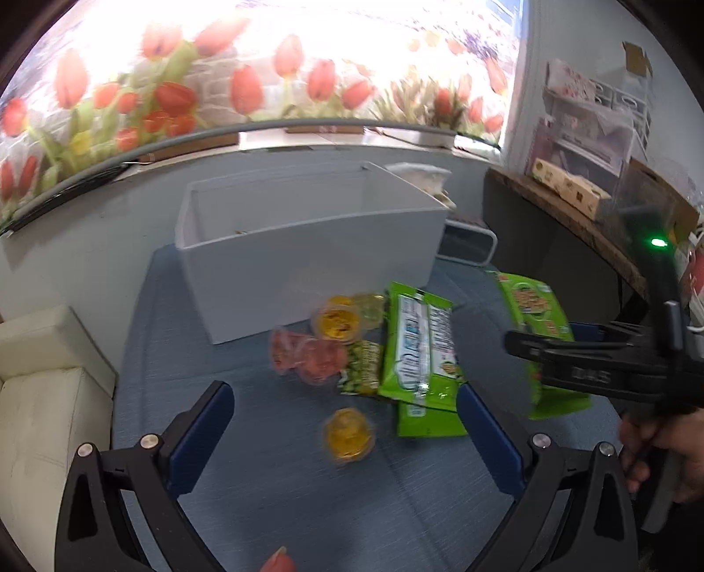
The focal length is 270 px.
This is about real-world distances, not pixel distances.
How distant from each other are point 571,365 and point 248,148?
57.2cm

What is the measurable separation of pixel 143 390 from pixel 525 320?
1.193 ft

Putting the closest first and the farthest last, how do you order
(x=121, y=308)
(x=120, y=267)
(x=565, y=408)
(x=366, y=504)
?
1. (x=565, y=408)
2. (x=366, y=504)
3. (x=120, y=267)
4. (x=121, y=308)

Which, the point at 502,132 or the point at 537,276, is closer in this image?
the point at 502,132

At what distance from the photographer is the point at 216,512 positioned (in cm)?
14.5

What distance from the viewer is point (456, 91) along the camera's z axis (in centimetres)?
49.2

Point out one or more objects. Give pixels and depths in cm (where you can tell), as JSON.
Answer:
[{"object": "white sofa", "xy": [40, 396]}, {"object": "wooden shelf", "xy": [572, 216], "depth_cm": 44.6}, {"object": "white bin", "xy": [308, 260], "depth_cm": 24.9}, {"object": "yellow jelly cup", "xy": [349, 434], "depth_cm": 19.3}, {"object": "blue table", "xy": [308, 506], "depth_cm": 16.3}]

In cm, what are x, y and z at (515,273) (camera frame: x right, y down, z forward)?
(78.6, -14.7, 108.3)

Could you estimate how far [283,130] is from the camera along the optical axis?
25.02 inches

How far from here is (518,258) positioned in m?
1.009

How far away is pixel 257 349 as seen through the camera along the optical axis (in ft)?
0.880

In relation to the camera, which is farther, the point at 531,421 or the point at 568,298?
the point at 568,298

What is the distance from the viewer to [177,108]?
30.3 centimetres

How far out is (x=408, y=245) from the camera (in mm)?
296

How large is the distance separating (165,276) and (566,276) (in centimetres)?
149.1

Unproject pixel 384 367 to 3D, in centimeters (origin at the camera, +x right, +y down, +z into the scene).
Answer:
(3.3, 5.6, 23.4)

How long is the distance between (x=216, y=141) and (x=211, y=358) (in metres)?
0.465

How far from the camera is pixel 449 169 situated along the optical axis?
61.8 centimetres
